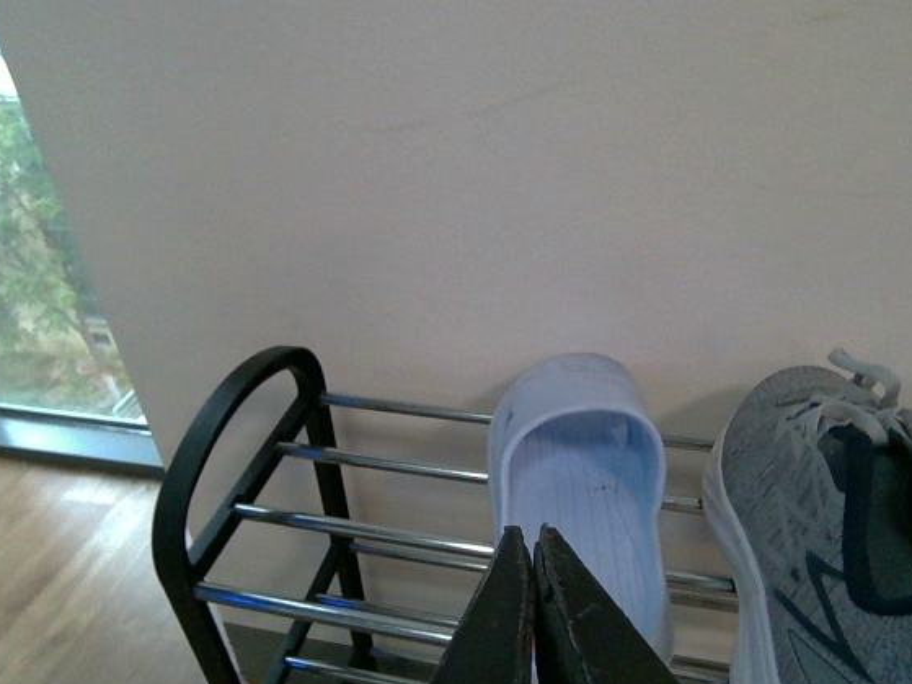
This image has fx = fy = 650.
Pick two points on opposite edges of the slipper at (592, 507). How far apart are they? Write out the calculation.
Real size ≈ 9.0 cm
Endpoints: (493, 512), (660, 505)
Apparent size = sqrt((660 - 493)^2 + (512 - 505)^2) = 167 px
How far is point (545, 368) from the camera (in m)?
0.438
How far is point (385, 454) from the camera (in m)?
0.534
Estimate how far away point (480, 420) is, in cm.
46.9
